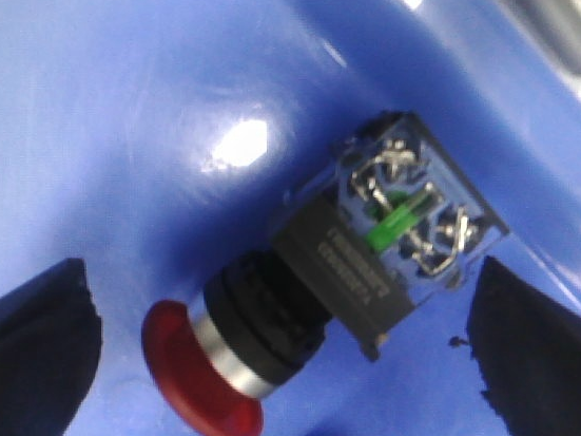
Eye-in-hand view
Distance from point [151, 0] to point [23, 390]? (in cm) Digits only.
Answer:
9.1
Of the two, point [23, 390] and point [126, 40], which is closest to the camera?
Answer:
point [23, 390]
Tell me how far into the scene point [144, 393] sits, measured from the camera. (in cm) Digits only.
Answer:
14.9
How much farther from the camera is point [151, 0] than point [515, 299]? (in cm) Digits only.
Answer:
3.6
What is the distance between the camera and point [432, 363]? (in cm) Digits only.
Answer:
14.3
